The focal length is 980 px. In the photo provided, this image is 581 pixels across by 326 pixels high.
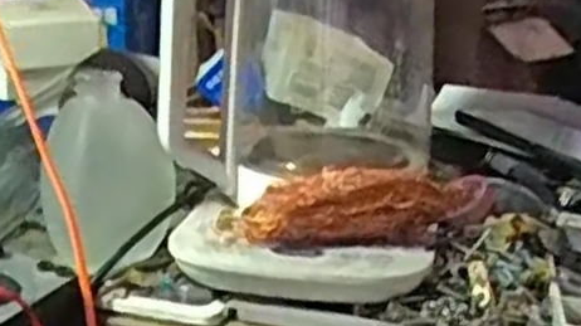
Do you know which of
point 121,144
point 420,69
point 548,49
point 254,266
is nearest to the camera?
point 254,266

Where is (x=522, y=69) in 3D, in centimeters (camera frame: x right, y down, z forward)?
(48.3, -19.4, 202.1)

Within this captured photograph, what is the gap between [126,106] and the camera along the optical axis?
653 mm

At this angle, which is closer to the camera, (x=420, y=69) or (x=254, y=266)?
(x=254, y=266)

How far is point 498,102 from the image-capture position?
33.31 inches

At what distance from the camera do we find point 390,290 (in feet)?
1.922

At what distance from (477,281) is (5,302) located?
0.276 metres

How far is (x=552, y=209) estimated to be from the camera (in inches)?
25.91

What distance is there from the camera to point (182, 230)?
0.647m

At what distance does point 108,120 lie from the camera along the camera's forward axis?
0.655 m

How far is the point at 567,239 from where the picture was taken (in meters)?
0.617

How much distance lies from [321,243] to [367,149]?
124mm

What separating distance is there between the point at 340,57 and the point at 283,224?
250 mm

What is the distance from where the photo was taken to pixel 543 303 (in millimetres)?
571

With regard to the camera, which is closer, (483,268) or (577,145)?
(483,268)

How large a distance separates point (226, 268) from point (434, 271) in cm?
13.1

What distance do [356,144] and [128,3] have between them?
47.1 centimetres

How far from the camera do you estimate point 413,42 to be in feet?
2.366

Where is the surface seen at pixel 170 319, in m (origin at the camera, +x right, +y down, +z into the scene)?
(-0.074, 0.096, 0.607)

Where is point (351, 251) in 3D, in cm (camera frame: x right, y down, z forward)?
(3.8, 5.5, 60.7)

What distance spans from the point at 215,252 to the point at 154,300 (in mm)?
51

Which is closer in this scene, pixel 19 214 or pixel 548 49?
pixel 19 214

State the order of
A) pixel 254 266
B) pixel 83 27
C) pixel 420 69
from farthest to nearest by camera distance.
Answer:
pixel 83 27 > pixel 420 69 > pixel 254 266
